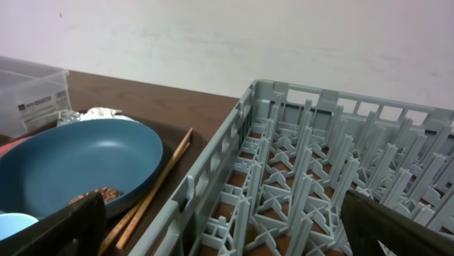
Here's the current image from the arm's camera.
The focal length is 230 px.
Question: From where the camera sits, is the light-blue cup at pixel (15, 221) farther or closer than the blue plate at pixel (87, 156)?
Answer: closer

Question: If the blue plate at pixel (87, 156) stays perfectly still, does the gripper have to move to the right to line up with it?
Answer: No.

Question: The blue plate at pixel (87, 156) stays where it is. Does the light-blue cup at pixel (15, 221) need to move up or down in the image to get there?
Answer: up

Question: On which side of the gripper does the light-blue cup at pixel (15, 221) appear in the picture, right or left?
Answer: left

